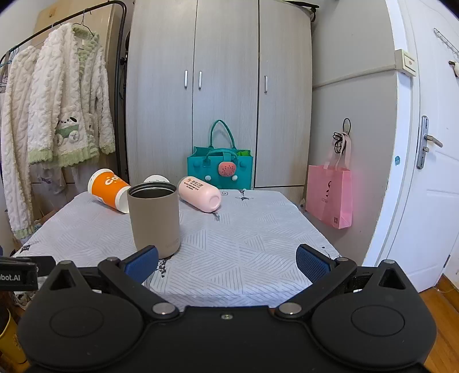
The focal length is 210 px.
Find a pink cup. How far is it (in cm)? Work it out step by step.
Position in the image: (199, 193)
Edges: (193, 206), (205, 182)
Size in the image = √((205 - 193)² + (206 - 182)²) = 27 px
Physical size ≈ 6.1 cm
Distance from the camera = focal length · physical size / size in the image = 210 · 6.1 / 27 = 47.4 cm
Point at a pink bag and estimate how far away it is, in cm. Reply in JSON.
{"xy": [329, 197], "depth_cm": 93.9}
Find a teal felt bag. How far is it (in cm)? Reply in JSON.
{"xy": [221, 169], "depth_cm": 94.1}
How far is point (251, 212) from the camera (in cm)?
49.5
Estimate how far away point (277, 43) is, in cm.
97.6
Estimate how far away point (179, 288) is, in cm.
25.9
